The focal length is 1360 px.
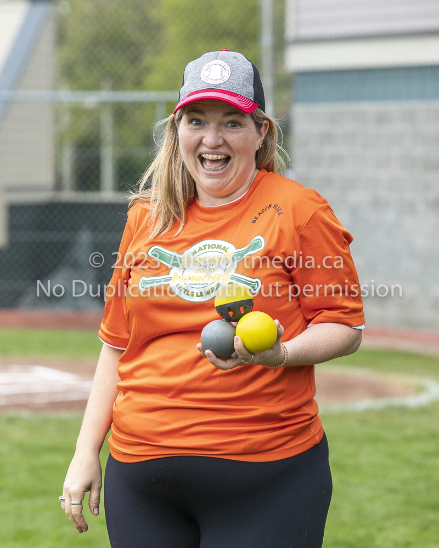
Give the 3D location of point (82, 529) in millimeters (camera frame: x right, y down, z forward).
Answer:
(-413, 769, 4090)

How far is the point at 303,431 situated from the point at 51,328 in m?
19.0

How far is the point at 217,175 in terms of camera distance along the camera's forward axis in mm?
3770

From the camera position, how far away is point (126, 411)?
371 centimetres

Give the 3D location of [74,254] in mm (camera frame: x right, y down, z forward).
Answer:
(-2636, -354, 24719)

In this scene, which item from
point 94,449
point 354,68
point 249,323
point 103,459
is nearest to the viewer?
point 249,323

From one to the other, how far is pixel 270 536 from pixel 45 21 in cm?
2713

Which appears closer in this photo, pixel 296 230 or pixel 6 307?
pixel 296 230

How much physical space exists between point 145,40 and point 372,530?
44.1m

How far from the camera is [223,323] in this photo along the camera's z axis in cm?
343

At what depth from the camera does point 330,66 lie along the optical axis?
76.5ft

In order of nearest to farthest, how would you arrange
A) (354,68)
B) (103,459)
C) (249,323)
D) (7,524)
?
(249,323) < (7,524) < (103,459) < (354,68)

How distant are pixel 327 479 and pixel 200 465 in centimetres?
43

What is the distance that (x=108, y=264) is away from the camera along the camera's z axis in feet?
78.5

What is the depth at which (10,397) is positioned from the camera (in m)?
14.0

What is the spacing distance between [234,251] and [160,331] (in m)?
0.30

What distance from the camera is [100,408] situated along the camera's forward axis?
4059mm

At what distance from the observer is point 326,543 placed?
776 cm

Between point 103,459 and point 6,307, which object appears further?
point 6,307

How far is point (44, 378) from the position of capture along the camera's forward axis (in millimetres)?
15437

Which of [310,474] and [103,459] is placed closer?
[310,474]

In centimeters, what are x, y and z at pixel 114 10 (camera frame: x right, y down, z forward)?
(-373, -942, 4853)

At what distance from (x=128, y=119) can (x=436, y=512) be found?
37203mm
